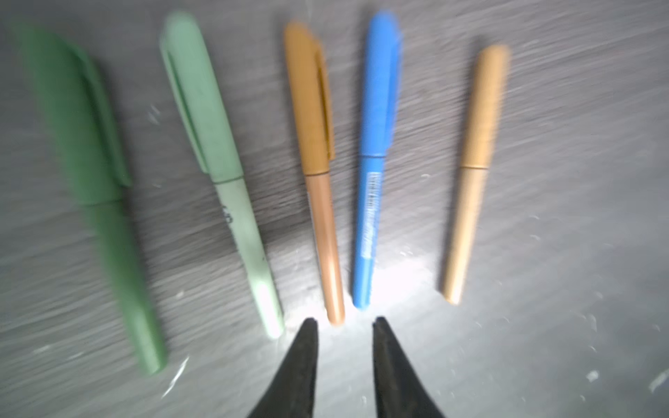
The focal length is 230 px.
<question>What's the range from the camera to pixel (583, 100)?
A. 15.4 centimeters B. 9.9 centimeters</question>
<answer>A</answer>
<question>depth from camera for pixel (95, 171)
A. 15.7 centimeters B. 27.1 centimeters C. 9.1 centimeters</question>
<answer>C</answer>
<question>Estimate how far pixel (151, 309) lies from pixel (583, 100) in the physical scene.
A. 27.6 centimeters B. 16.7 centimeters</question>
<answer>A</answer>
<question>Estimate how far from the lens pixel (151, 309) is.
A. 11.0 centimeters B. 6.8 centimeters</question>
<answer>A</answer>
<question>How far away does pixel (145, 126) sit from the point where this was shot?
A. 2.5 centimeters B. 4.9 centimeters C. 9.9 centimeters D. 19.8 centimeters</question>
<answer>C</answer>
<question>Camera distance of pixel (111, 160)?
A. 2.1 centimeters B. 5.8 centimeters C. 9.5 centimeters D. 3.5 centimeters</question>
<answer>C</answer>
